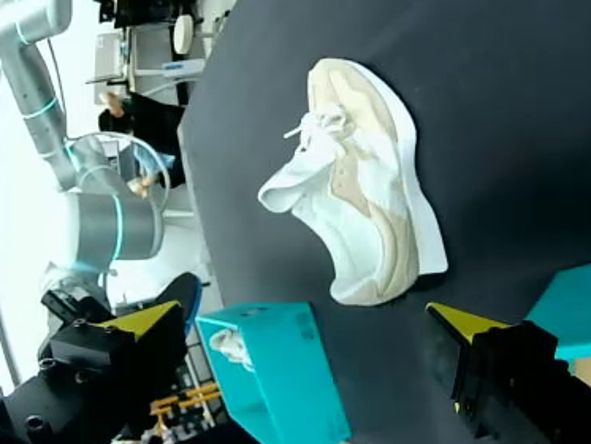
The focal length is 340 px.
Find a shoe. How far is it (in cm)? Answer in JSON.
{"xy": [363, 191], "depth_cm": 30.4}
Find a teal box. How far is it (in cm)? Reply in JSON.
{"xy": [276, 397], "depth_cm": 48.0}
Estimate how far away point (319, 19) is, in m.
0.454
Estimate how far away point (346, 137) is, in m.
0.329
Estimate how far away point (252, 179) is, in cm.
70.5
